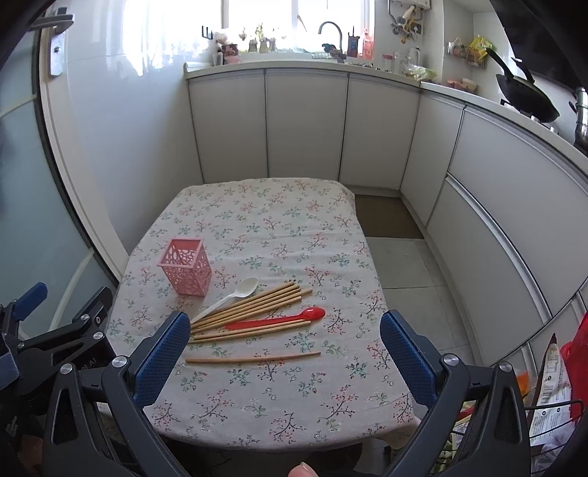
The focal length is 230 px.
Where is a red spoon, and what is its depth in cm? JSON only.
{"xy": [311, 313], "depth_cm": 41.8}
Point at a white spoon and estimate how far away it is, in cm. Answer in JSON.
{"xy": [248, 285], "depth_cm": 46.0}
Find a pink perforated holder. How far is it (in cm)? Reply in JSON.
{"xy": [193, 279], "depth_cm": 40.2}
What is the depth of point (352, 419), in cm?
27.2
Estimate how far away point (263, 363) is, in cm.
35.1
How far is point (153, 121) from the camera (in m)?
0.678
